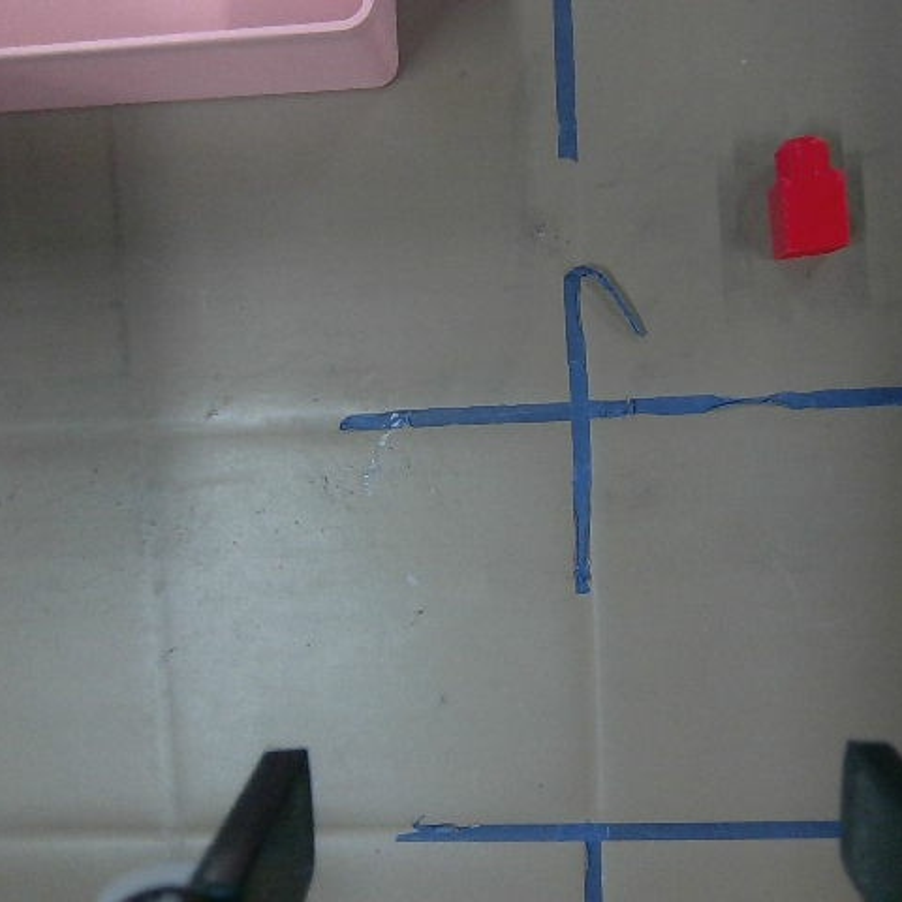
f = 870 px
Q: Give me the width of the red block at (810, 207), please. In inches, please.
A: around 1.5 inches
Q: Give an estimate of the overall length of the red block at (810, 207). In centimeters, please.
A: around 5.9 centimeters
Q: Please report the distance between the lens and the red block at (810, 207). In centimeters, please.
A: around 43.3 centimeters
